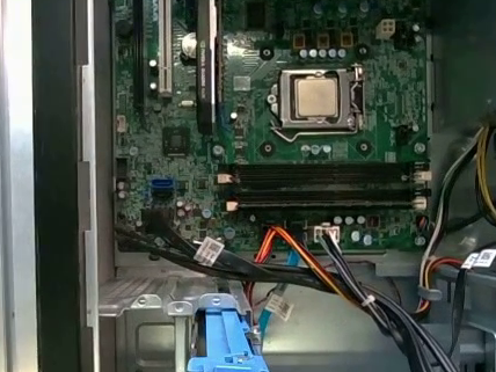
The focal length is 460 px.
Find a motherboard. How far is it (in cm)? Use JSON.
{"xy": [271, 64], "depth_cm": 35.6}
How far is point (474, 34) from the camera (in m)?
0.31
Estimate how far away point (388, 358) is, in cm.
37.6
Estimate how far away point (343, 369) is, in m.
0.38
